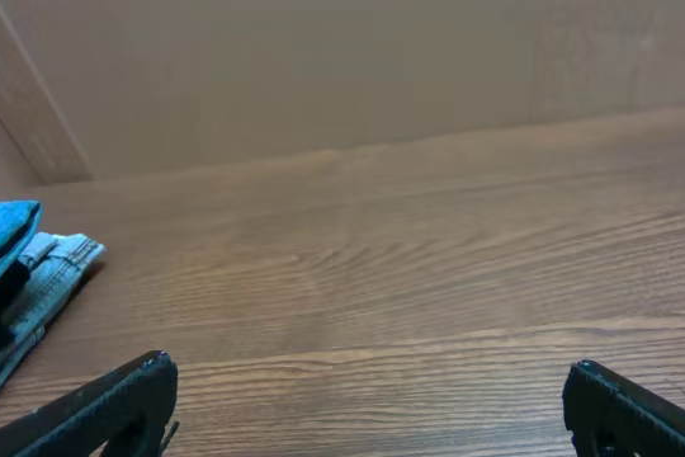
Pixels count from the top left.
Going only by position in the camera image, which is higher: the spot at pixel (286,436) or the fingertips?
The fingertips.
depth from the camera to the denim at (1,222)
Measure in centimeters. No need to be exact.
32 cm.
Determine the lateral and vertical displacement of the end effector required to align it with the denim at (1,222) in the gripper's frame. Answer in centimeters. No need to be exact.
Left: 29 cm, then down: 6 cm.
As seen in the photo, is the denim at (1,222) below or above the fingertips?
Above.
